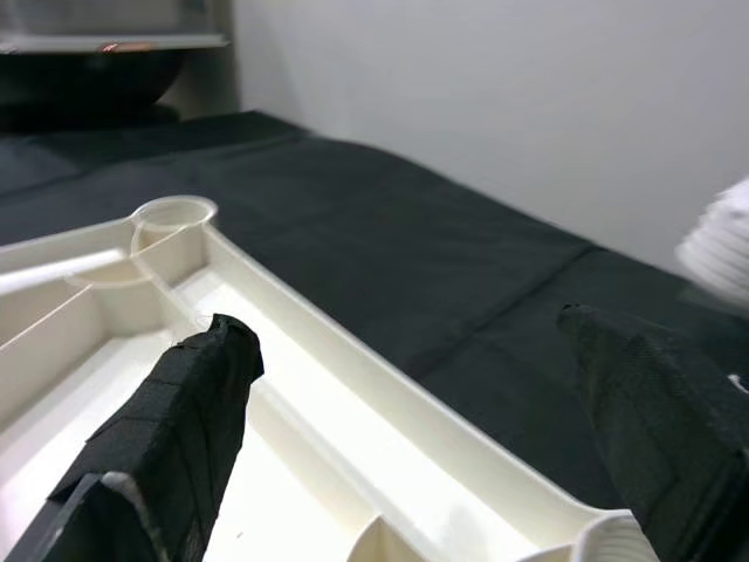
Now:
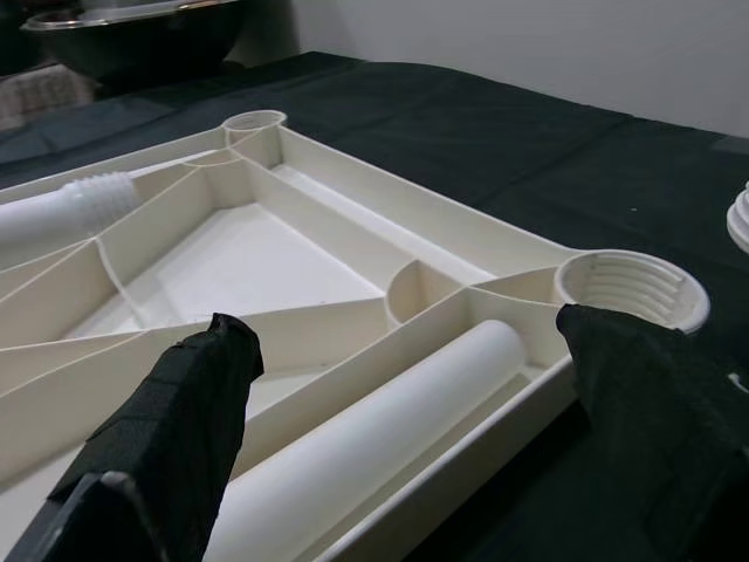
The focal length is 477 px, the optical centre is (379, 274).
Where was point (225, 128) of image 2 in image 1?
[135, 221]
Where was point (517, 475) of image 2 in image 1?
out of view
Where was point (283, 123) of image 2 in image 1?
[211, 221]
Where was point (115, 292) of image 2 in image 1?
out of view
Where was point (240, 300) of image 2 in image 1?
hidden
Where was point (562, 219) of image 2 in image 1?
[545, 400]
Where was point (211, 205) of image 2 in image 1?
[100, 337]
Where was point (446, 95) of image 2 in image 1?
[399, 191]
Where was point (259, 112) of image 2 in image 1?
[181, 202]
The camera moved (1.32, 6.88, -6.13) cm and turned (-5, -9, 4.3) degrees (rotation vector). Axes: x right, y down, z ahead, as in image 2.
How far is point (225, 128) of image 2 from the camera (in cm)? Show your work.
Same point in image 1: (135, 221)
Lens distortion: small
Without the rotation = (135, 221) rotated by (5, 9, -4.3) degrees = (216, 198)
Parallax in y = 198 - 128 = 70 px
Pixels from centre = 198 - 274 = -76 px
Depth = (focal length · move down - pixels from centre · move ahead) / parallax = (477 · 6.88 - (-76) · (-6.13)) / 70 = (3281.76 - 465.88) / 70 = 2815.88 / 70 = 40.2 cm
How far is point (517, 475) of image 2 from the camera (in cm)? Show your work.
Same point in image 1: out of view, so can't triangulate
Estimated depth ≈ 16.0 cm
